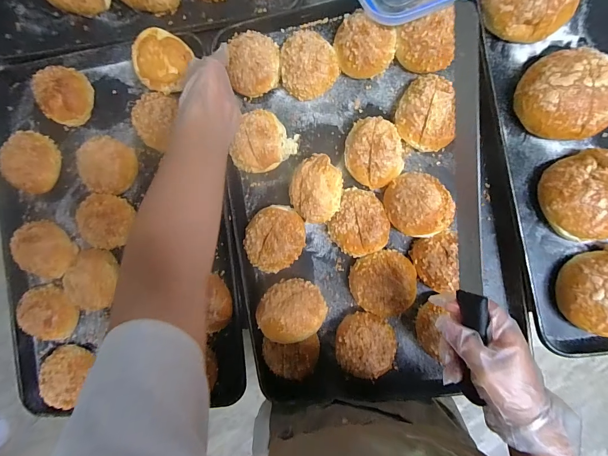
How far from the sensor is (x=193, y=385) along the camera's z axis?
0.763 ft

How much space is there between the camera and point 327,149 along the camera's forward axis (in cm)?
51.0

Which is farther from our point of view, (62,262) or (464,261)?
(62,262)

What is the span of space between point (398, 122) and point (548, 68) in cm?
19.1

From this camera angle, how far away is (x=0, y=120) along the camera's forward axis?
0.57 meters

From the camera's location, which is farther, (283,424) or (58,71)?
(58,71)

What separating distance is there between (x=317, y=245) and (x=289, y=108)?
223 mm

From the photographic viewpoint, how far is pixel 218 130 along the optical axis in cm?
36.9

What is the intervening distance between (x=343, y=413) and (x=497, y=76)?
0.52 meters

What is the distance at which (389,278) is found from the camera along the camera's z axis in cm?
44.6

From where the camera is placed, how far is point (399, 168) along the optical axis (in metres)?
0.47

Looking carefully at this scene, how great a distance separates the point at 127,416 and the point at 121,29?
2.005ft

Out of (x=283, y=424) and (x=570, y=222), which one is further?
(x=283, y=424)

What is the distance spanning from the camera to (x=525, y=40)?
0.45 m

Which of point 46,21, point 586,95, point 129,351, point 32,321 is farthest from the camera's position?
point 46,21

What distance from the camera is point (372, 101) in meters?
0.50

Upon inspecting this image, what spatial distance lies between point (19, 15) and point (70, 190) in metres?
0.33

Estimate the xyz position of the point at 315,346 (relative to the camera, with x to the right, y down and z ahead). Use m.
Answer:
(0.018, 0.178, 0.485)

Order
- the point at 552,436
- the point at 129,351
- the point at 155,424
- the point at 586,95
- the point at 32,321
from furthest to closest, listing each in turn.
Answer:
the point at 32,321, the point at 586,95, the point at 552,436, the point at 129,351, the point at 155,424

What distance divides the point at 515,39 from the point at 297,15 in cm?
31.6

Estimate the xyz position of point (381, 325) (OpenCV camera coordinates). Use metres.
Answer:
(0.110, 0.140, 0.460)

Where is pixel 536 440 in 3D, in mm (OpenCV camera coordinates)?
(197, 180, 272)

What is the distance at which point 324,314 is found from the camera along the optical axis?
46.1cm
